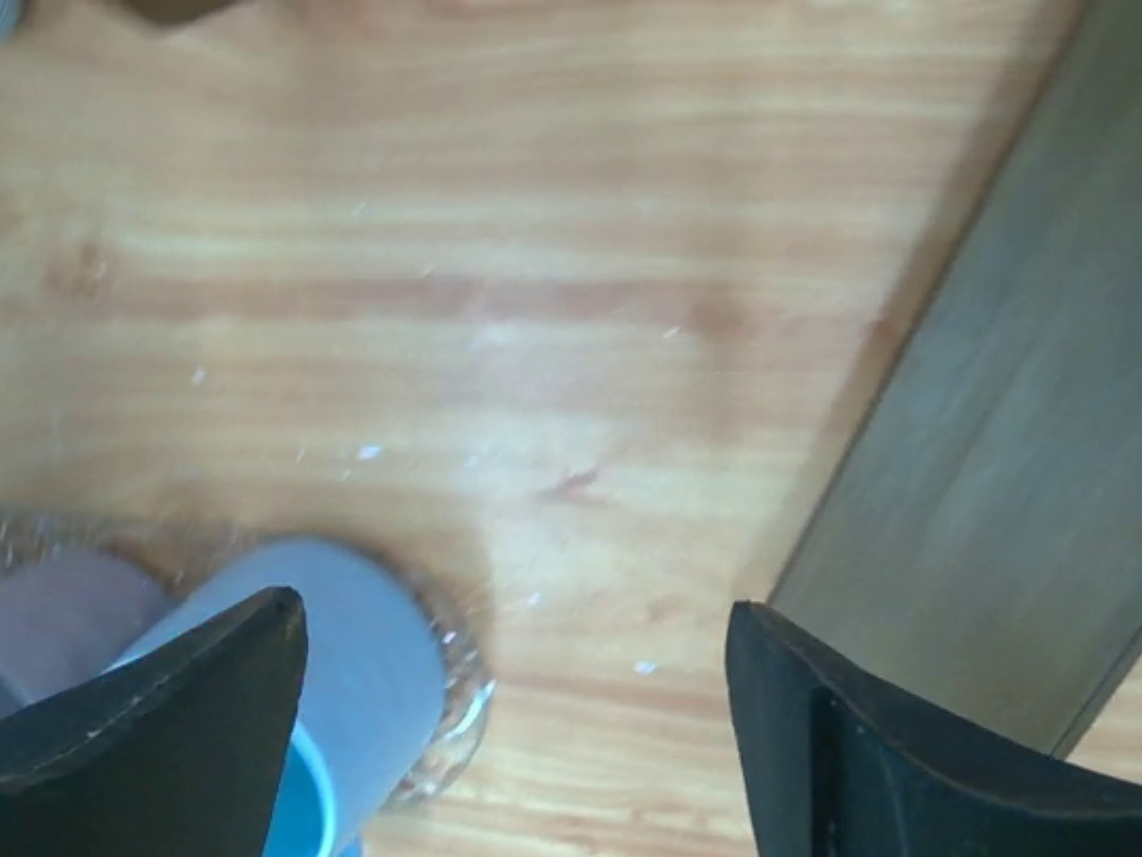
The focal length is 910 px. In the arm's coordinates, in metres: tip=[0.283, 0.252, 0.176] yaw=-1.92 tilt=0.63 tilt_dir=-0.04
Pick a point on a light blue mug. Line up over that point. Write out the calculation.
Light blue mug: pixel (374, 680)
Where the gripper would land: (639, 421)
Offset right in the picture ~ -0.078 m
Offset up in the picture ~ -0.078 m
Picture right, in the arm's axes = (cos(yaw), sin(yaw)) = (cos(-1.92), sin(-1.92)) = (-0.342, -0.940)
Picture up, in the arm's axes = (-sin(yaw), cos(yaw)) = (0.940, -0.342)
Move = offset right * picture right + offset up * picture up = -0.078 * (-0.342, -0.940) + (-0.078) * (0.940, -0.342) = (-0.047, 0.100) m
Goal = tip + move = (0.283, 0.252) + (-0.047, 0.100) = (0.236, 0.352) m
Distance to move = sqrt((-0.047)**2 + 0.100**2) = 0.110 m
Lined up before moving (within 0.02 m)? 0.110 >= 0.02, so no
